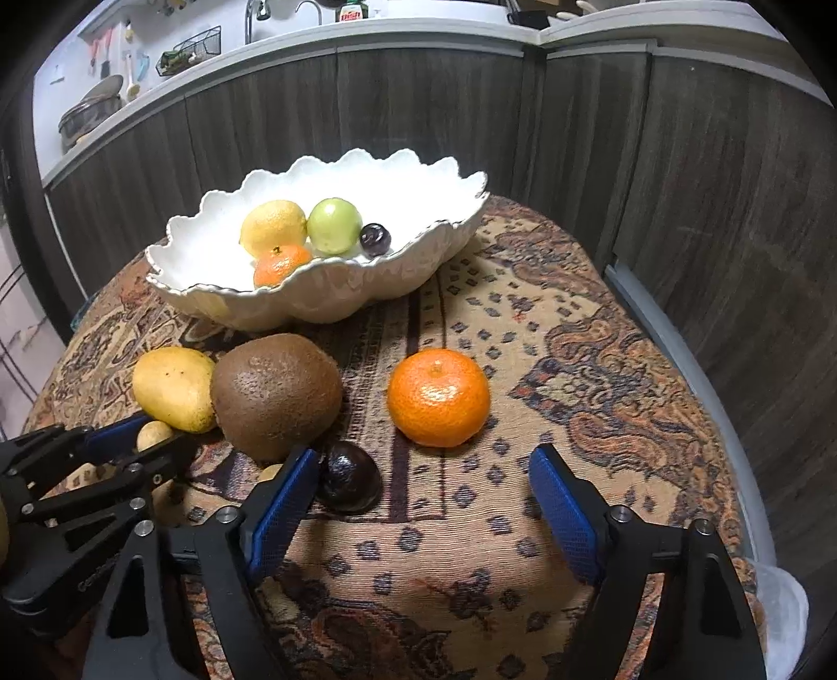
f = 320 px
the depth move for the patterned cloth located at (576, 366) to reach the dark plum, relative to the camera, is closer
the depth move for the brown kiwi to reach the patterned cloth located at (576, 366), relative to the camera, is farther
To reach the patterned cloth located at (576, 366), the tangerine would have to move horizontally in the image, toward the right.
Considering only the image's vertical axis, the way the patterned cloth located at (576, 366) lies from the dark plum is up.
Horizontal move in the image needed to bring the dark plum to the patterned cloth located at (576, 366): right.
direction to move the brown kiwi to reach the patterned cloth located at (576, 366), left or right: right
